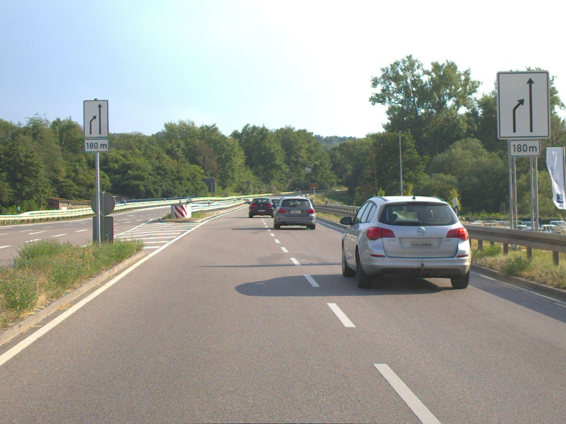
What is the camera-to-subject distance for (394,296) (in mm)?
18119

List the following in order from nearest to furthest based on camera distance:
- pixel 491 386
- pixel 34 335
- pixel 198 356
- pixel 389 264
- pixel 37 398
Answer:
1. pixel 37 398
2. pixel 491 386
3. pixel 198 356
4. pixel 34 335
5. pixel 389 264

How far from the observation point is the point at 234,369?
34.4ft

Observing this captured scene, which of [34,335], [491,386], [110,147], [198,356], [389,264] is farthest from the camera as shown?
[110,147]

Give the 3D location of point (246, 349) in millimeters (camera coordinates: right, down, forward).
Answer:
(-364, 1347, 11944)

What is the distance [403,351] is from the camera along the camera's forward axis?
1176 centimetres

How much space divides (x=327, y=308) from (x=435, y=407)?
7.33 metres

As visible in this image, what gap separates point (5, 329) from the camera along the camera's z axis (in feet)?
40.4

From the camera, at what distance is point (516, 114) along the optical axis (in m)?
28.7

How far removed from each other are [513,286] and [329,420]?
12.6m

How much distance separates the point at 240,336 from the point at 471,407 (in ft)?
15.3

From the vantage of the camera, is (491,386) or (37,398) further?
(491,386)

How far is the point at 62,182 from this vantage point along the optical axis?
2853cm

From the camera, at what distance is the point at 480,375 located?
1022 cm

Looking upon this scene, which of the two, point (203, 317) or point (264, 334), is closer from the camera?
point (264, 334)

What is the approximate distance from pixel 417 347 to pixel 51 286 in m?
6.88

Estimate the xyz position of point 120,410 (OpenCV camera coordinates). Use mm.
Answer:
(-1137, 1379, 8468)

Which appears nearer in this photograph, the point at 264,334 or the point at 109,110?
the point at 264,334

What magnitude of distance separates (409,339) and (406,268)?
5055 millimetres

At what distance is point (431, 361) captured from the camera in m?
11.0

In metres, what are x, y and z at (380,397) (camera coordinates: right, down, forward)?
(0.73, 1.38, 9.08)

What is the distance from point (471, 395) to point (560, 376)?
1225mm

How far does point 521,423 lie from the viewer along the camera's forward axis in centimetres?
814
